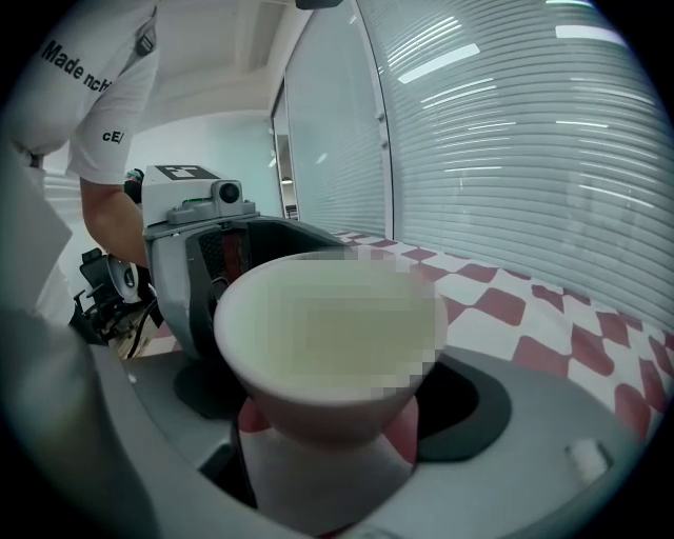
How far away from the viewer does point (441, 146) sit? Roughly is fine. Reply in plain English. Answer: 309 millimeters.
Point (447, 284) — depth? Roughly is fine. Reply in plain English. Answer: Around 232 millimeters.
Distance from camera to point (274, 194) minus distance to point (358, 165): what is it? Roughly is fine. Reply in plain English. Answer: Around 1610 millimeters, I think.
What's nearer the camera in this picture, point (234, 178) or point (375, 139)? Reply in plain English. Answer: It looks like point (375, 139) is nearer.
